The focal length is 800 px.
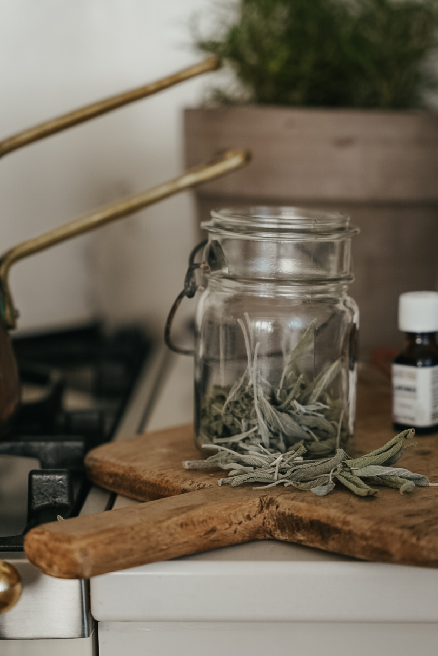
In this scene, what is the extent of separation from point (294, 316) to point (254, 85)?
1.36 feet

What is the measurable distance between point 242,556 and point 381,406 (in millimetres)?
281

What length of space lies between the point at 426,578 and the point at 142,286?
2.43 feet

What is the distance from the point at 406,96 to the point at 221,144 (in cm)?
21

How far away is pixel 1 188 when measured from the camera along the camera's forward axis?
3.46 ft

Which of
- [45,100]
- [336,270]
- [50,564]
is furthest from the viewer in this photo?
[45,100]

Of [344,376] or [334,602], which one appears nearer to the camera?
[334,602]

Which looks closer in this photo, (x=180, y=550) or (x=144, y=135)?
(x=180, y=550)

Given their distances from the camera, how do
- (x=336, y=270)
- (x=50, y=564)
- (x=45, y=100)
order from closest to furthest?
1. (x=50, y=564)
2. (x=336, y=270)
3. (x=45, y=100)

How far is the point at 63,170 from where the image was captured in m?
1.07

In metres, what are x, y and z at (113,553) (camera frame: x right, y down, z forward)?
(-0.05, 0.12, 0.41)

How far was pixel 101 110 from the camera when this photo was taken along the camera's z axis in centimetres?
60

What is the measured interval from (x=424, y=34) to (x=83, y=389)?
1.71 feet

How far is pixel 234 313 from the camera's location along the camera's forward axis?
21.7 inches

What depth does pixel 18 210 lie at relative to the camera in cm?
107

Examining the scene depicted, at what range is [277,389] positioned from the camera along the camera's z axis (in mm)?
513

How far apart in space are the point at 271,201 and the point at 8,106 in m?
0.42

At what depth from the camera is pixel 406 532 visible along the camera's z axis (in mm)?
405

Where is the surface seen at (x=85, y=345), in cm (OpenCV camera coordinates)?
(-17, 2, 99)

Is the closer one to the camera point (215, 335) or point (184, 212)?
point (215, 335)

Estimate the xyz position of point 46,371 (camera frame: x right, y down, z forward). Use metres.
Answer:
(-0.17, 0.04, 0.79)

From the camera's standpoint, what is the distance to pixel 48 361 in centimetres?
94

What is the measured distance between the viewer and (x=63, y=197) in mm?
1072
